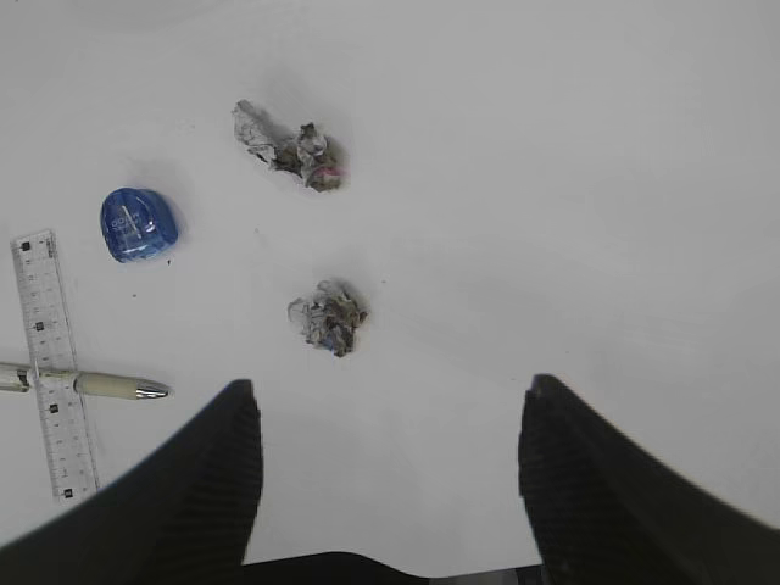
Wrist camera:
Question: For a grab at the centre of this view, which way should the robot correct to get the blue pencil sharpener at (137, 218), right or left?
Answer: Left

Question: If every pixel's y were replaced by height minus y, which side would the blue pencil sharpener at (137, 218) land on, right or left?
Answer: Left

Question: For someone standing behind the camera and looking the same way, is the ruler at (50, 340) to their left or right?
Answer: Left

